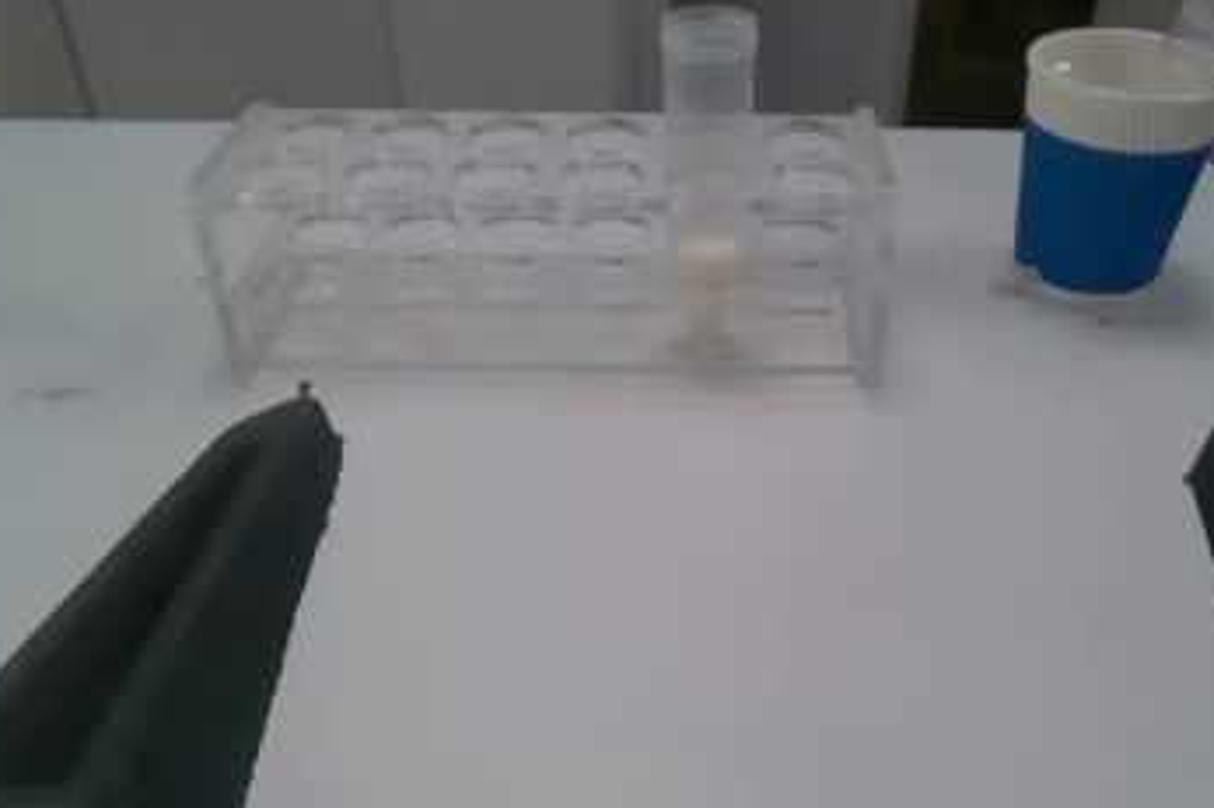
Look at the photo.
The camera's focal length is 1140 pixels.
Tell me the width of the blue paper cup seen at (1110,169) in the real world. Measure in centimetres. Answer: 6.3 centimetres
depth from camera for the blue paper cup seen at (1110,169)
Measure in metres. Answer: 0.414 metres
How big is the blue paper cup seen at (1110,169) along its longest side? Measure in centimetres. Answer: 10.3 centimetres
